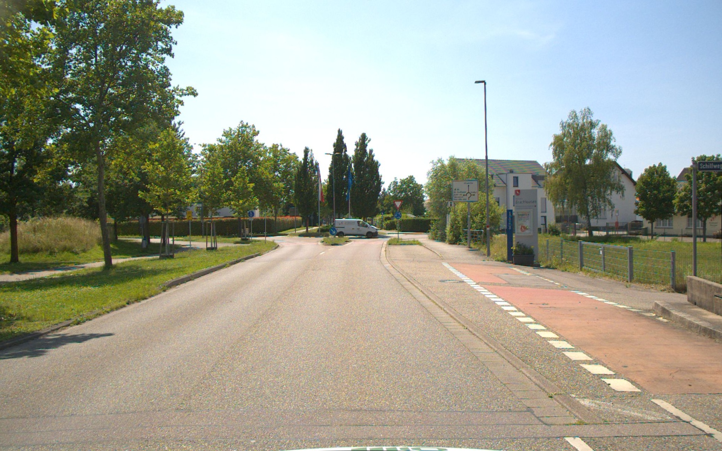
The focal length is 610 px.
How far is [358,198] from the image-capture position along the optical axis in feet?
237

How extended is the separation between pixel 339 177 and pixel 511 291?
65.3 m

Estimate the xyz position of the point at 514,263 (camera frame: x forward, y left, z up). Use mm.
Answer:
(26143, -6378, -1720)

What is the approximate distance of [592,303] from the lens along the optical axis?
1212cm

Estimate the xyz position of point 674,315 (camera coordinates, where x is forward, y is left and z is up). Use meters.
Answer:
(10.01, -5.07, -1.47)

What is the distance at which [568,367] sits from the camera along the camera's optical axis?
6484 mm

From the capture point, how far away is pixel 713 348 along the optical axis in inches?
296

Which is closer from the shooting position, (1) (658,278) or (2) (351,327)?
(2) (351,327)

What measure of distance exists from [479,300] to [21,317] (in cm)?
857

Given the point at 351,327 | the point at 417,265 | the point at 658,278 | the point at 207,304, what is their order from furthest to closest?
the point at 417,265 > the point at 658,278 > the point at 207,304 > the point at 351,327

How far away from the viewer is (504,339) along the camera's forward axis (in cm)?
803

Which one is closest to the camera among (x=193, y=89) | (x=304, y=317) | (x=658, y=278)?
(x=304, y=317)

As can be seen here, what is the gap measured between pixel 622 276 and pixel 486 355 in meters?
14.1

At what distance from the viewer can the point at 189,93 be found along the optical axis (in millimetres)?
27552

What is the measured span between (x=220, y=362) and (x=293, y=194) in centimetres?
6753

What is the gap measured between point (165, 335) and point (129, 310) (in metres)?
3.60

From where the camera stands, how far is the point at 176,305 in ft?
40.3

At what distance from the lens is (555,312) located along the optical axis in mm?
10675

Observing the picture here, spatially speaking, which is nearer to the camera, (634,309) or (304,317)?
(304,317)

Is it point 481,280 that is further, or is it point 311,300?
point 481,280

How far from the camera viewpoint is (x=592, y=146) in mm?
68804

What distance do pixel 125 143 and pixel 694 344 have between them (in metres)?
26.1

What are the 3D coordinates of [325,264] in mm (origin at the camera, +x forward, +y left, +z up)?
(23509, 1626, -1565)
